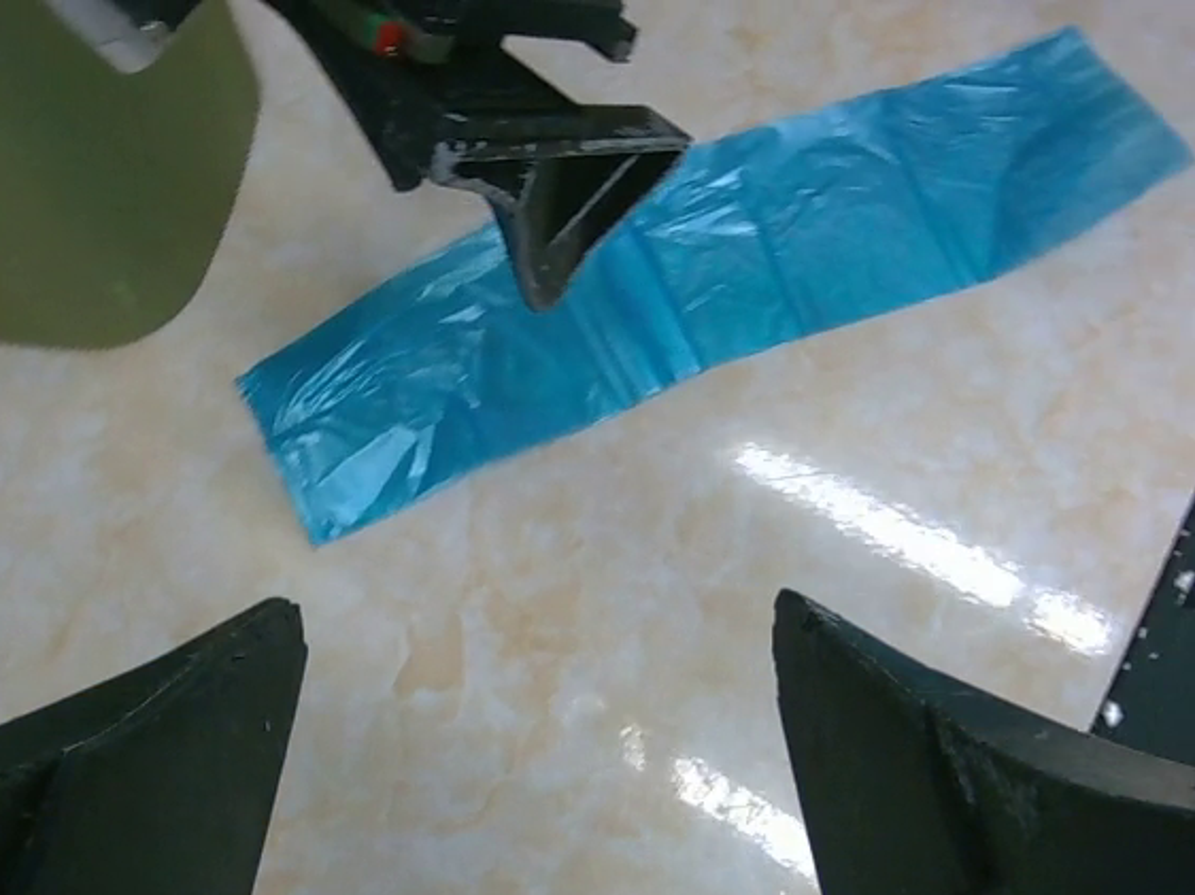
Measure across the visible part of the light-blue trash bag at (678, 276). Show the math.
Actual span ≈ 44.8 cm
Endpoints: (265, 440), (1137, 96)
Apparent span = √((1137 - 265)² + (440 - 96)²) = 937 px
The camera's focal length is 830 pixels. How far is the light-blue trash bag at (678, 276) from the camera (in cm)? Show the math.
Depth = focal length · actual span / apparent span = 830 · 44.8 / 937 = 39.7 cm
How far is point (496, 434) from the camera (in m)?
0.378
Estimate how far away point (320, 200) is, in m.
0.419
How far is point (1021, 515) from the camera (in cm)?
35.2
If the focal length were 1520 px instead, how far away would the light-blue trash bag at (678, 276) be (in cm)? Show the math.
Depth = focal length · actual span / apparent span = 1520 · 44.8 / 937 = 72.7 cm
